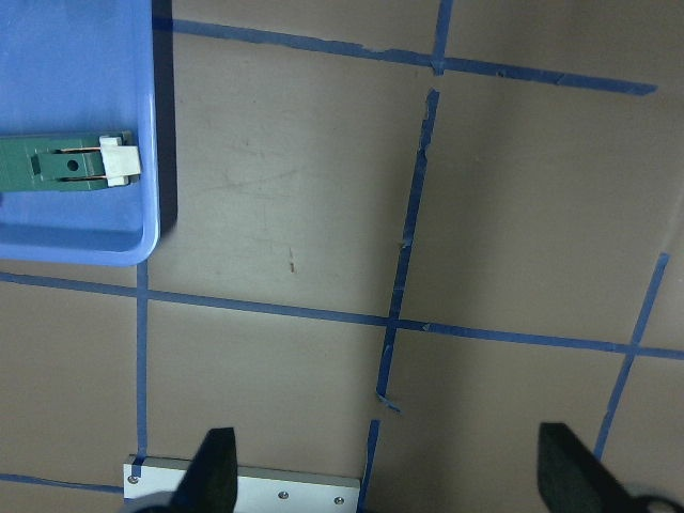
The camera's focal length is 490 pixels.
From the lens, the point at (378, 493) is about 548 millimetres away.
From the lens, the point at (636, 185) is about 438 millimetres away.
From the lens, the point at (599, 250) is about 457 millimetres away.
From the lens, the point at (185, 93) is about 413 millimetres away.
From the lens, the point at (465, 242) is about 455 millimetres away.
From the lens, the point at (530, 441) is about 526 millimetres away.
